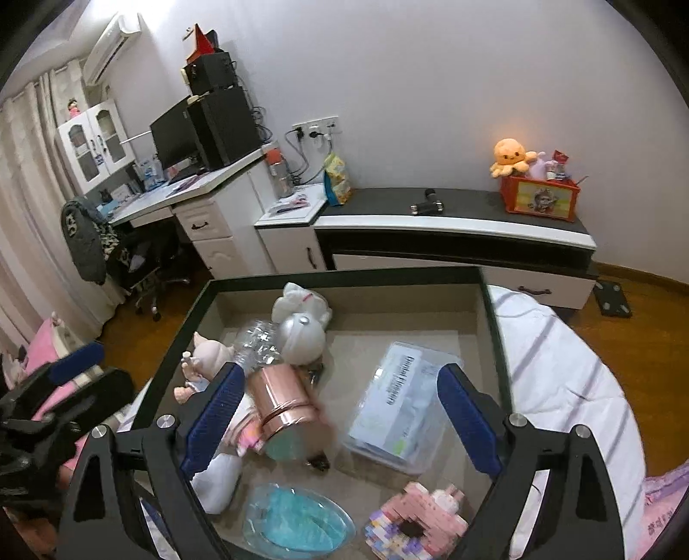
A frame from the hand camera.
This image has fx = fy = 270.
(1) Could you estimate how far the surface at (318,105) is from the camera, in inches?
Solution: 39.6
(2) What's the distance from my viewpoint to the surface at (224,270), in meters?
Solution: 1.245
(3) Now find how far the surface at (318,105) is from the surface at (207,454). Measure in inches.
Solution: 52.2
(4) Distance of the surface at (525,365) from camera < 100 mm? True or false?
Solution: False.
